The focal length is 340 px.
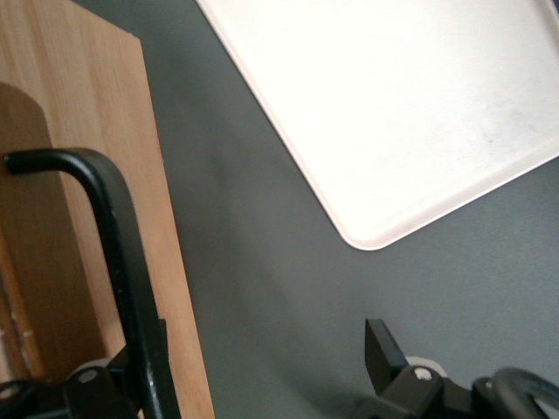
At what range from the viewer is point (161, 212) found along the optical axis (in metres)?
0.207

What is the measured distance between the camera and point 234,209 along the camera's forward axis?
15.33 inches

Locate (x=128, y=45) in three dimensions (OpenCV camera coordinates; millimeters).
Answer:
(-93, -99, 201)

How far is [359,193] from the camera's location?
14.42 inches

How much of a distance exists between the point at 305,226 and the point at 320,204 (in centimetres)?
3.1

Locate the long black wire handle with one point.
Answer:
(118, 252)

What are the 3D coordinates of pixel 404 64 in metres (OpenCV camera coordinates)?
(0.121, -0.145, 0.333)

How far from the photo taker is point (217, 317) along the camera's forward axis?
42.5 centimetres

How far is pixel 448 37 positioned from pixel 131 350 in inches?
14.47

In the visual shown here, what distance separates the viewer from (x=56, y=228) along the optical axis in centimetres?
12.6

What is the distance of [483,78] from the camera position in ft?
1.074

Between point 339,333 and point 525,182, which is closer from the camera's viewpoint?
point 525,182

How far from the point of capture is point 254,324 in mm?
421

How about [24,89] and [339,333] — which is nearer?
[24,89]

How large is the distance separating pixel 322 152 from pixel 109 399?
310mm

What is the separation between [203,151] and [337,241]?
0.599ft

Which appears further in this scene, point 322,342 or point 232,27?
point 322,342

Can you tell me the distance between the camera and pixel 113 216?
0.337 ft
